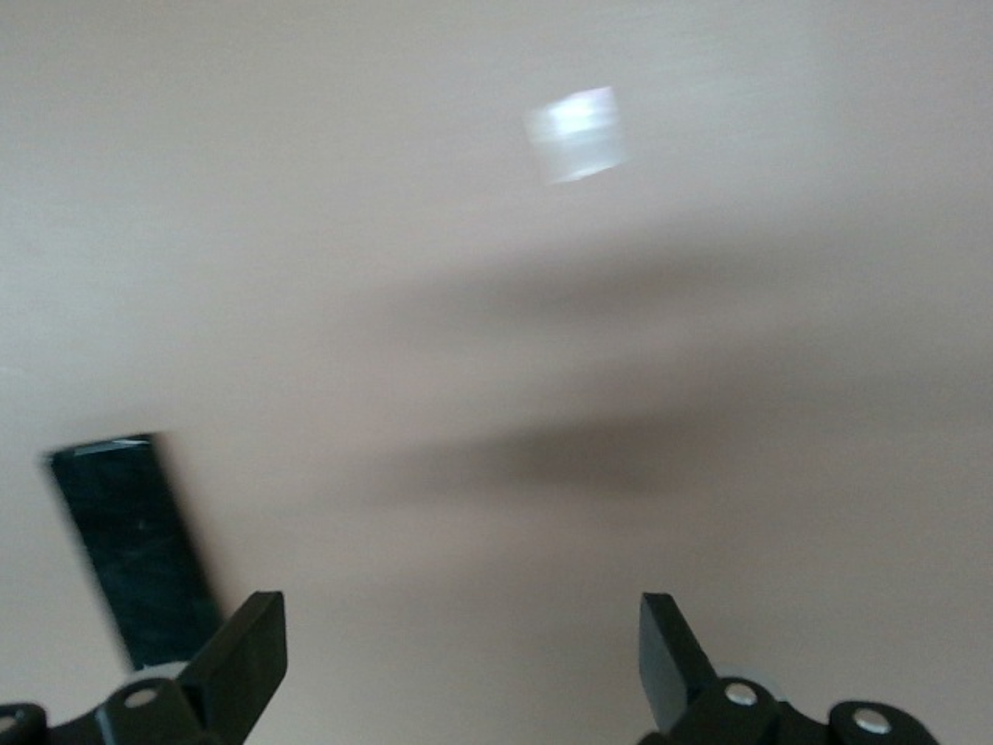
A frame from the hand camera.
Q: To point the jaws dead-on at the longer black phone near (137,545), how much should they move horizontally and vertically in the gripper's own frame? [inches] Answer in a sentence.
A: Shift 7.8 inches to the left and 1.9 inches down.
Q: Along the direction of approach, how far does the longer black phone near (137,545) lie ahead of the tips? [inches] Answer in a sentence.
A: It's 6.8 inches.
